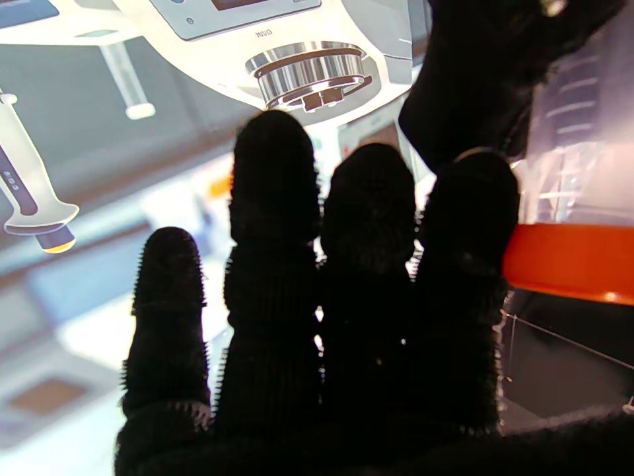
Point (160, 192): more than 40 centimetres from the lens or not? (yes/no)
yes

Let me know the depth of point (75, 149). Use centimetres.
49.6 centimetres

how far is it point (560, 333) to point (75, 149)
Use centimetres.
354.8 centimetres

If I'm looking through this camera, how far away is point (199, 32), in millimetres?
564 millimetres

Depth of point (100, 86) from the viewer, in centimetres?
49.9 centimetres

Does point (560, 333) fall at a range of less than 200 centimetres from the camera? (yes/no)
no

